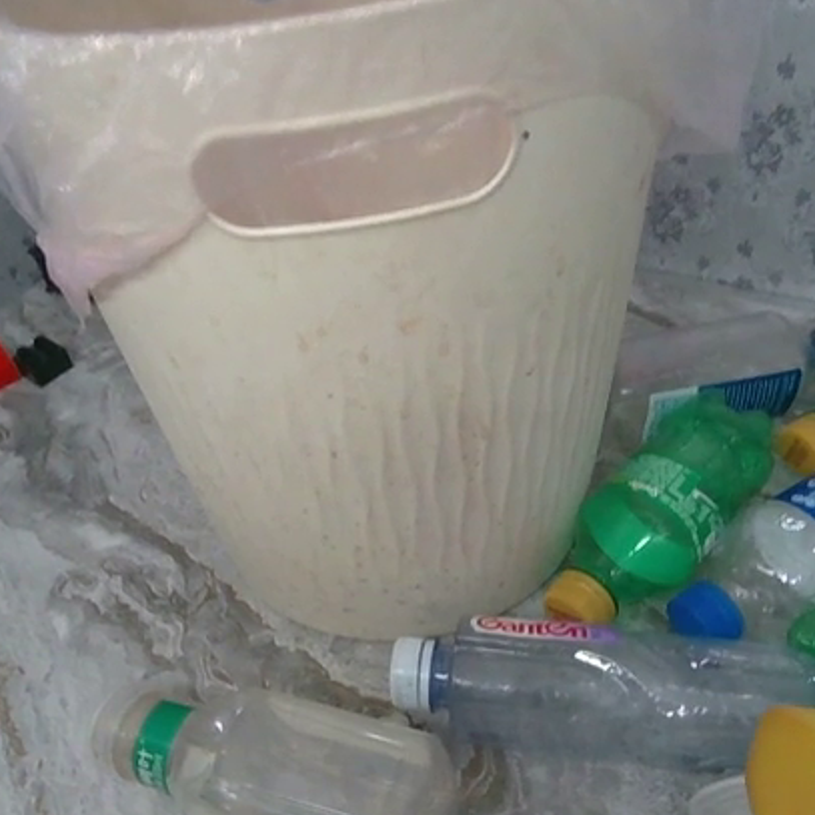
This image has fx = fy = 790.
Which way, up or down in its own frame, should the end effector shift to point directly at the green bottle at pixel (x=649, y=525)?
down
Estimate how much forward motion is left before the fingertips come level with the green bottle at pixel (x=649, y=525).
251 mm
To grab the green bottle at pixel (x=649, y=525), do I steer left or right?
right
